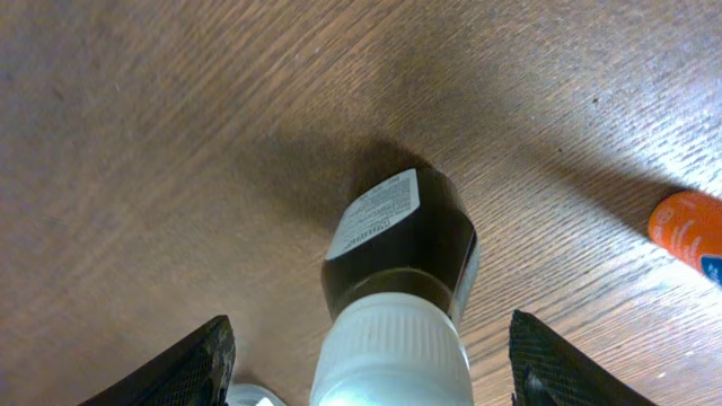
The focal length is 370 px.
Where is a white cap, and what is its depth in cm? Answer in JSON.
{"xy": [392, 361], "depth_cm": 6.2}
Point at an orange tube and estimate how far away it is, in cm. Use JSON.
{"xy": [685, 220], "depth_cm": 14.0}
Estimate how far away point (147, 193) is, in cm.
18.0
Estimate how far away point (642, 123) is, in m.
0.145
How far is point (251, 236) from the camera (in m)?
0.182
